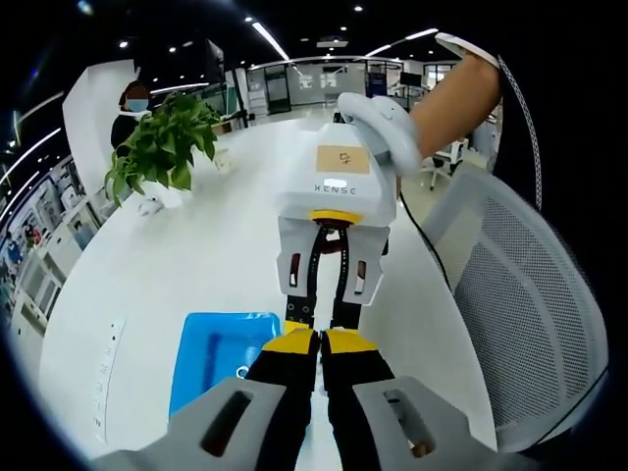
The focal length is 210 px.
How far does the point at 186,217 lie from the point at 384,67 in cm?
595.8

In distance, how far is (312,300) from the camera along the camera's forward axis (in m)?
0.161

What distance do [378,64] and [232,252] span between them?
19.808ft

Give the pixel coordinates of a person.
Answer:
[132,108]

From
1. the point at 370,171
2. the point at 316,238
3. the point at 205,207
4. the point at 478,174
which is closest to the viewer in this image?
the point at 370,171

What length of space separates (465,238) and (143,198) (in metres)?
0.878

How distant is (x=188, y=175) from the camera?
446 mm

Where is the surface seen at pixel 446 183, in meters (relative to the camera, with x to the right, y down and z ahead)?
(1.464, -0.600, 1.977)

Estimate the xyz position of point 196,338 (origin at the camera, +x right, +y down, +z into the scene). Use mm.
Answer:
(-152, 127, 204)

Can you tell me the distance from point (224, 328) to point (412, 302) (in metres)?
0.252

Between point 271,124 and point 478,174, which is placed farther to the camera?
point 271,124

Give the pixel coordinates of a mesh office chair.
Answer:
[530, 294]

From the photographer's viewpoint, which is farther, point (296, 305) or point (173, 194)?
point (173, 194)

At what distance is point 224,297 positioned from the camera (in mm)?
288

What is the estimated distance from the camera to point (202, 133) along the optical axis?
1.411ft

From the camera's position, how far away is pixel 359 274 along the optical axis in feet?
0.513

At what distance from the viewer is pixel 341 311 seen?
156mm

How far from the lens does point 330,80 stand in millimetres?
4714

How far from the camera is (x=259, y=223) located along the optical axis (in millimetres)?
423
